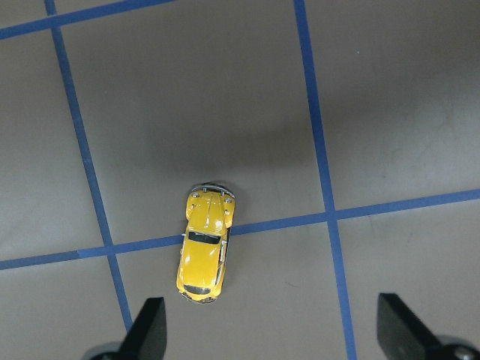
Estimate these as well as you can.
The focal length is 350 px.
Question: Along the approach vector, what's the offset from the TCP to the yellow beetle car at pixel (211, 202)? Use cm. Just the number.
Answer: 18.1

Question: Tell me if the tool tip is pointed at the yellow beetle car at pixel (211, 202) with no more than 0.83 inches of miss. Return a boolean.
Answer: False

